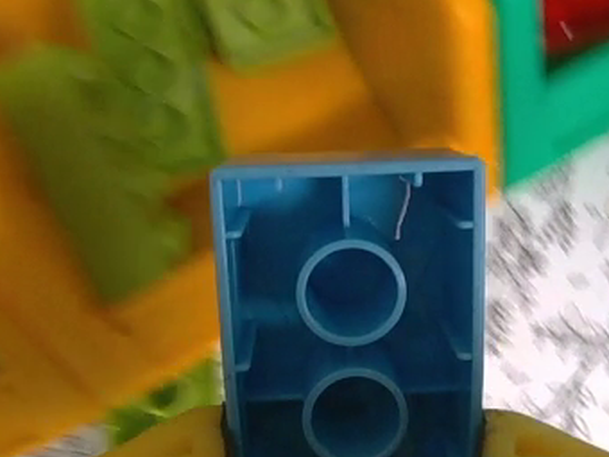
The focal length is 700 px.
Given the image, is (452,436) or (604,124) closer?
(452,436)

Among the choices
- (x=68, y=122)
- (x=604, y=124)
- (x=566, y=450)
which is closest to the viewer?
(x=566, y=450)

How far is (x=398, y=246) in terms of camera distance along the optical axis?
0.089 meters

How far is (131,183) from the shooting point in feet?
0.592

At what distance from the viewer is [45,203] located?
173 millimetres

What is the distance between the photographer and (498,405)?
22.0 cm

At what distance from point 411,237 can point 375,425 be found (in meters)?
0.023

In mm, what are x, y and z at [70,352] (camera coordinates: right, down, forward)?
(-54, 28, 166)

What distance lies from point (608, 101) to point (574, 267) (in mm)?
59

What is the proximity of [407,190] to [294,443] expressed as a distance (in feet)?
0.111

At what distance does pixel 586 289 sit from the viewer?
22.6cm

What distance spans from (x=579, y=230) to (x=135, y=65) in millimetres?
150

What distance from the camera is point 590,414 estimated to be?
0.726 feet

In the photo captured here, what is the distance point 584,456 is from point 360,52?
0.535 ft

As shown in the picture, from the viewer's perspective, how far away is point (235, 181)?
83 millimetres

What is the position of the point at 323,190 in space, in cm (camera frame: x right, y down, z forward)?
(0.2, -0.5, 8.6)

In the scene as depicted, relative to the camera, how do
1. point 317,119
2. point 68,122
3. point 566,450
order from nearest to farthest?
point 566,450
point 68,122
point 317,119

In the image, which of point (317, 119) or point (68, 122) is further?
point (317, 119)

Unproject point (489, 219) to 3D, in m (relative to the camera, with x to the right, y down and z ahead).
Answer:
(0.061, -0.003, 0.226)

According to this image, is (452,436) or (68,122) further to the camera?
(68,122)

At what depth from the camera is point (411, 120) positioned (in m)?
0.206

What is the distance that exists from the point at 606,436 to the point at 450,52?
13.8 cm

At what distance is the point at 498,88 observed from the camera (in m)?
0.173
